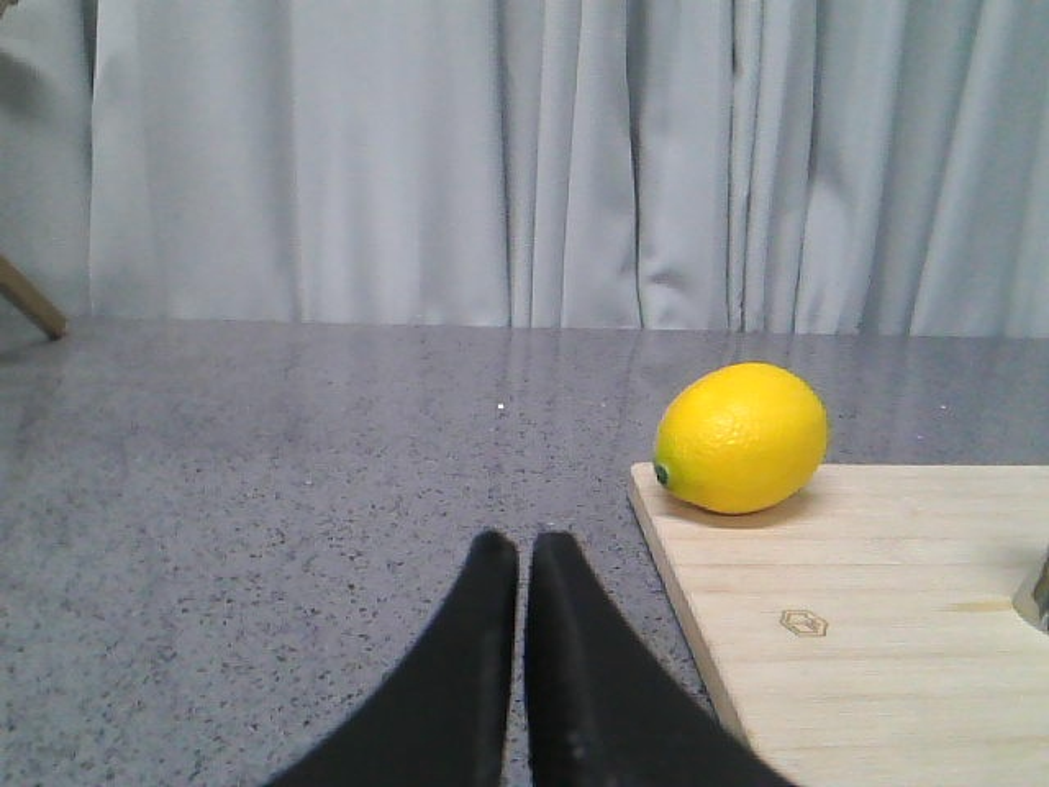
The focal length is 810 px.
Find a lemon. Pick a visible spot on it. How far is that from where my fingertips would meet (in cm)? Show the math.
Where the fingertips would meet: pixel (522, 590), depth ~ 11.6 cm
Lemon: pixel (741, 438), depth ~ 35.2 cm
Forward = object depth - fingertip depth = 35.2 - 11.6 = 23.6 cm
Right of the fingertips ~ 9.4 cm
Down from the fingertips ~ 0.1 cm
Total distance = sqrt(forward**2 + right**2 + down**2) = sqrt(23.6**2 + 9.4**2 + 0.1**2) = 25.4 cm
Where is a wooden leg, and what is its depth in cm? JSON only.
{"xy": [17, 287], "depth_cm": 60.0}
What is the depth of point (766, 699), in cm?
26.2
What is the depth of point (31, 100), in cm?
65.7
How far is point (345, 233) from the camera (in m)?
0.720
